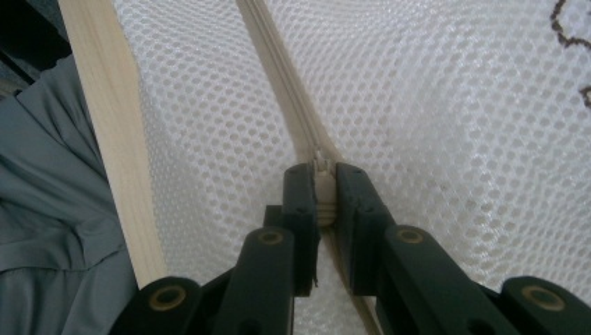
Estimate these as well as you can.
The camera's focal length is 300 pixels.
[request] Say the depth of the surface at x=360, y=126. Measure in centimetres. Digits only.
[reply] 11.5
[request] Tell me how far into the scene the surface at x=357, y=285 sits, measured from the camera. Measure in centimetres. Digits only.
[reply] 7.4
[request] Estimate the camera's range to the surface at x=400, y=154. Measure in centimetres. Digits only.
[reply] 11.4
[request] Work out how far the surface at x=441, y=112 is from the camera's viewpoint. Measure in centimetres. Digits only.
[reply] 11.2
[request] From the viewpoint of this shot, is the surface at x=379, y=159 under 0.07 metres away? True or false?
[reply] false
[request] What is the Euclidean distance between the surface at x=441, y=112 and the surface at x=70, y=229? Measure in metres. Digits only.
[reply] 0.256
